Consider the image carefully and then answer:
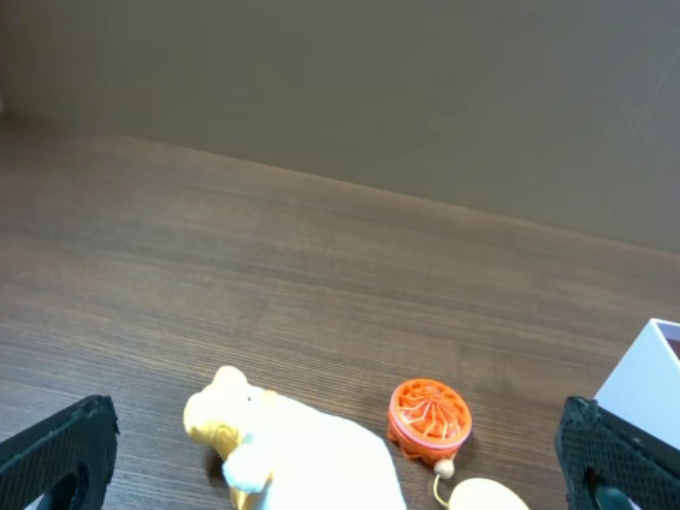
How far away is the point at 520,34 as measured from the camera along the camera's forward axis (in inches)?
19.96

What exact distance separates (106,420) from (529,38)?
1.837 feet

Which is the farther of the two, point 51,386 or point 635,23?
point 635,23

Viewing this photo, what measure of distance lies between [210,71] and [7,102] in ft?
1.012

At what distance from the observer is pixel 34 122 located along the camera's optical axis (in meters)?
0.625

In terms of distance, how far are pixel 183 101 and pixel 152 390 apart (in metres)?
0.432

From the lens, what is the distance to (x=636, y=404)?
28.5 cm

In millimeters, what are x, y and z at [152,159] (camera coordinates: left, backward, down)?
(241, -588, -123)

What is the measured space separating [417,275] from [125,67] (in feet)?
1.512

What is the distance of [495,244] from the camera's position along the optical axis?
546mm

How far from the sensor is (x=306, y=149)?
615 millimetres

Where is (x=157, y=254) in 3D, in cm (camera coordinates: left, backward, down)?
(16.7, -42.1, -0.1)

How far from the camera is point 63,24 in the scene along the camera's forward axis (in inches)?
22.56

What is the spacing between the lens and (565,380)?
14.56 inches

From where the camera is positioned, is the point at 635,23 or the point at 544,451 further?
the point at 635,23

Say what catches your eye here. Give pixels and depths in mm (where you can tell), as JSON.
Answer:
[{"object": "cream rattle", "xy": [488, 497]}, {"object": "orange disc", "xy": [431, 417], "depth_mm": 285}]

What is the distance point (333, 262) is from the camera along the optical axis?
0.457 metres

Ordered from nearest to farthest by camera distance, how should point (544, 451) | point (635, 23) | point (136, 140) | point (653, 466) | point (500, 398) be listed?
1. point (653, 466)
2. point (544, 451)
3. point (500, 398)
4. point (635, 23)
5. point (136, 140)
